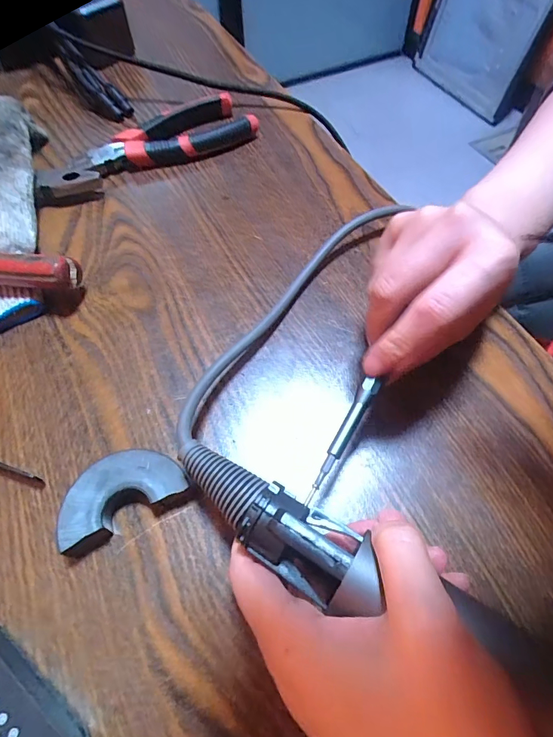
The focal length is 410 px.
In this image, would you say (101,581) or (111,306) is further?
(111,306)

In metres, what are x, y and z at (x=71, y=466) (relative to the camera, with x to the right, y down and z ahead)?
(-0.107, 0.051, 0.214)

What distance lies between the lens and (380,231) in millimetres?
305

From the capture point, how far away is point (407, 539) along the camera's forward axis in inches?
5.46

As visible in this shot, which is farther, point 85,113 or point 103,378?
point 85,113

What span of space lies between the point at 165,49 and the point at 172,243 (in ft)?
0.943

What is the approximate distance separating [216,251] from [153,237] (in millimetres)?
50

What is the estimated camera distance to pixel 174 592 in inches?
7.31

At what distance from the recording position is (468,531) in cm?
20.1

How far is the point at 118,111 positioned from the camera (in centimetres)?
37.6

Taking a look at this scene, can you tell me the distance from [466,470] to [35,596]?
21.5 cm

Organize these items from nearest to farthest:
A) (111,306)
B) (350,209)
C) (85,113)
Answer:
1. (111,306)
2. (350,209)
3. (85,113)

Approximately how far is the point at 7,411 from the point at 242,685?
184 millimetres

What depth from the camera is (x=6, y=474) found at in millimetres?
211

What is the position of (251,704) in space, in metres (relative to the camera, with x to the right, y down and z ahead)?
(-0.010, 0.135, 0.165)

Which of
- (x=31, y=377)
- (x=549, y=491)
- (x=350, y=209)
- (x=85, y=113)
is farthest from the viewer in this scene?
(x=85, y=113)

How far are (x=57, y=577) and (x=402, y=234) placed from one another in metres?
0.230

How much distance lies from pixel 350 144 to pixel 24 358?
237.5 centimetres

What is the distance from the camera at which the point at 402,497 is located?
0.207 m

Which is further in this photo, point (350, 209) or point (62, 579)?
point (350, 209)

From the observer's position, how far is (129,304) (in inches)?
10.62

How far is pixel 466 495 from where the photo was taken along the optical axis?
8.19 inches

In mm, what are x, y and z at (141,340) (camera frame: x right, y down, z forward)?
(-84, -18, 255)
